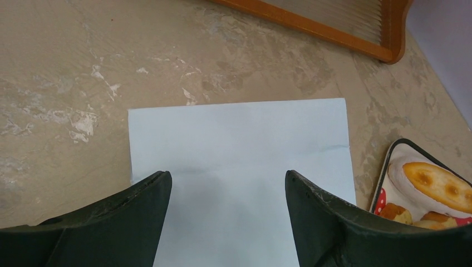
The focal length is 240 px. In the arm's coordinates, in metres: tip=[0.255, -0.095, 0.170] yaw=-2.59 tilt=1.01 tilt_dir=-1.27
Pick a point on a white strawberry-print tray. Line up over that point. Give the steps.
White strawberry-print tray: pixel (403, 148)
Spot straight below the gripper: (204, 172)
Error right in the image ~ 0.373 m
Error up in the image ~ 0.034 m
Image right, in the arm's axes = (cos(yaw), sin(yaw)) = (cos(-2.59), sin(-2.59)) = (-0.852, -0.524)
Image up, in the arm's axes = (-sin(yaw), cos(yaw)) = (0.524, -0.852)
Move = error right * image right + error up * image up = 0.373 * (-0.852, -0.524) + 0.034 * (0.524, -0.852) = (-0.300, -0.224) m
Goal = tip + move = (0.255, -0.095) + (-0.300, -0.224) = (-0.045, -0.319) m
Length of the move = sqrt((-0.300)**2 + (-0.224)**2) = 0.374 m
Lined up to begin with (within 0.02 m)? 0.374 >= 0.02, so no
